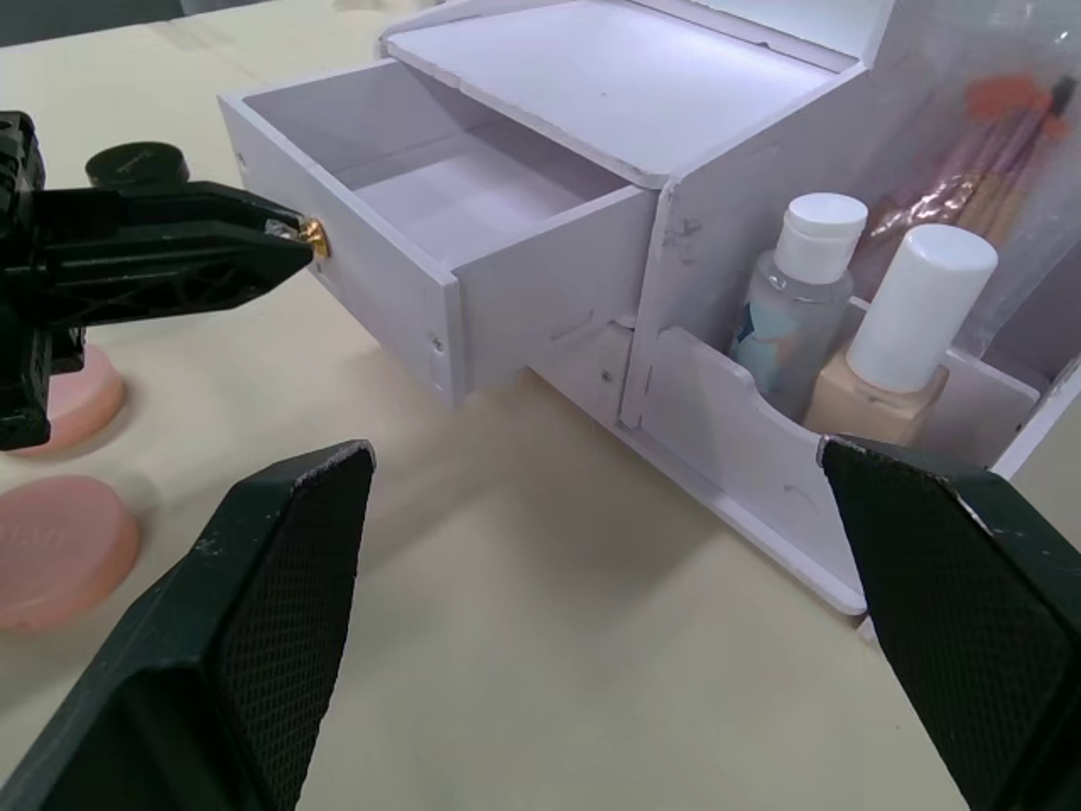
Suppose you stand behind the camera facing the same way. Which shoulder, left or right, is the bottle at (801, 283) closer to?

right

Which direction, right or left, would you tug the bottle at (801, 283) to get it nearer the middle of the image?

left

